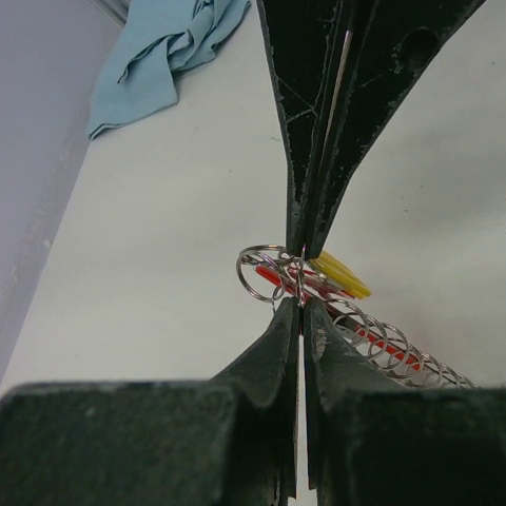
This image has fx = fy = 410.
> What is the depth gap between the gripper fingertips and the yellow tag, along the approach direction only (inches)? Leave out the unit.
0.8
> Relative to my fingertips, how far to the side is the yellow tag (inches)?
right by 0.4
